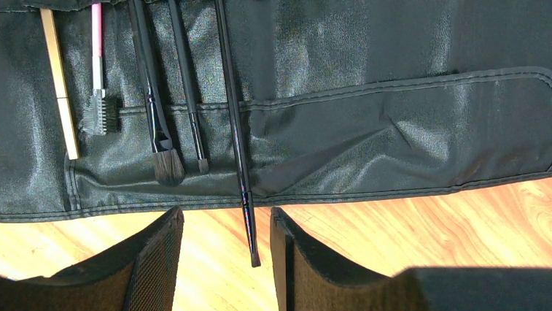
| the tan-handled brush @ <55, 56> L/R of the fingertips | left |
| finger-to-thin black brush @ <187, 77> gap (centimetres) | 10 |
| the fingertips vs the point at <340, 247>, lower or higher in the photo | higher |
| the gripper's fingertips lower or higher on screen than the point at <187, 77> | lower |
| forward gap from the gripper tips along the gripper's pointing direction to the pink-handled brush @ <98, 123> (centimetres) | 8 |
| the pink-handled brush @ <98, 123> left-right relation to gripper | left |
